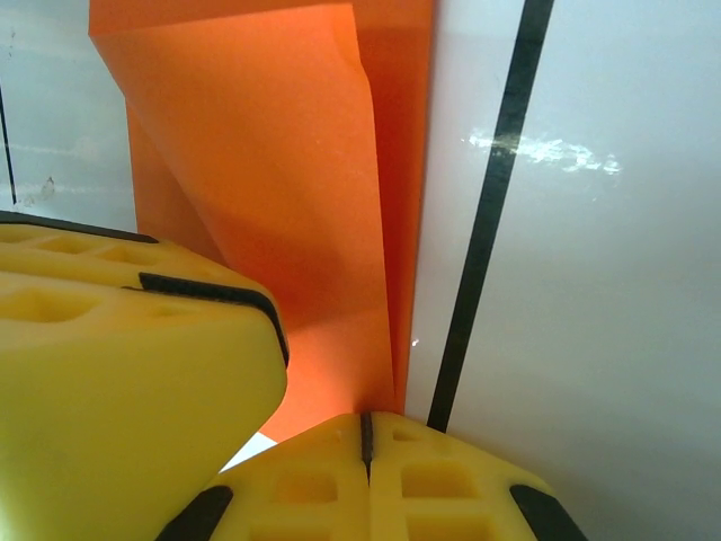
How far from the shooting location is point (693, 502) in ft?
0.203

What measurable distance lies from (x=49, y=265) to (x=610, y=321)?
0.283 feet

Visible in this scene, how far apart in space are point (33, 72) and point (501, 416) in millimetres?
181

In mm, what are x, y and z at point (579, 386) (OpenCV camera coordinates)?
(34, 17, 67)

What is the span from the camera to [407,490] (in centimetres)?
7.0

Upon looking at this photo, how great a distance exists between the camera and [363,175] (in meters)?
0.074

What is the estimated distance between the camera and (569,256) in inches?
2.54

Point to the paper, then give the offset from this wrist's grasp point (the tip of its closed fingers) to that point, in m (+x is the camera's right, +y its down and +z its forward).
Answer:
[282,169], offset (-0.016, -0.054, -0.012)

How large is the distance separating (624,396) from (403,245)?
4.1 cm

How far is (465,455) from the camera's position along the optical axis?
71 mm

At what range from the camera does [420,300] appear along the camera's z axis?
0.265 ft

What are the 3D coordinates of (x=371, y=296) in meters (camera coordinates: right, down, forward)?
(0.002, 0.004, 0.082)

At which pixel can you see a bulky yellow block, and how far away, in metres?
[124,361], 0.050 metres

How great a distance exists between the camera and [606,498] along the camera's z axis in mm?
69

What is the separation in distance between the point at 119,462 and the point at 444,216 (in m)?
0.057

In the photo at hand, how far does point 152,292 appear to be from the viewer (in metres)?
0.067

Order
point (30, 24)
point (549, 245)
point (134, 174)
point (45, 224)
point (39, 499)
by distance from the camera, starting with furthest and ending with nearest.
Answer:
point (30, 24) → point (134, 174) → point (45, 224) → point (549, 245) → point (39, 499)

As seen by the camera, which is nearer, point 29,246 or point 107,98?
point 29,246

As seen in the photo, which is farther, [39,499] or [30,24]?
[30,24]
